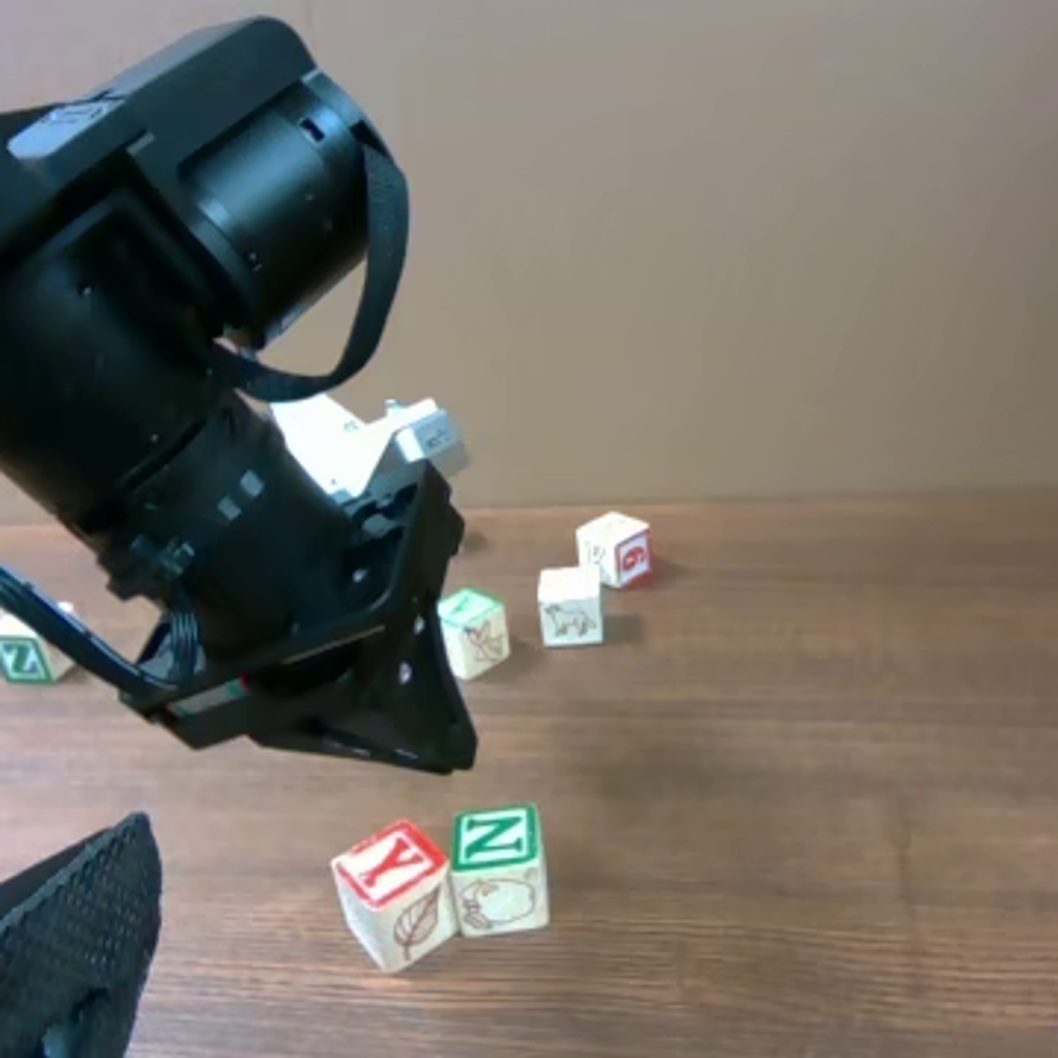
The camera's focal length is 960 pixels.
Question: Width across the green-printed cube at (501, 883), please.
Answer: ~1.2 inches

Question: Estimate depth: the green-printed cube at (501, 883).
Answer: ~12.6 inches

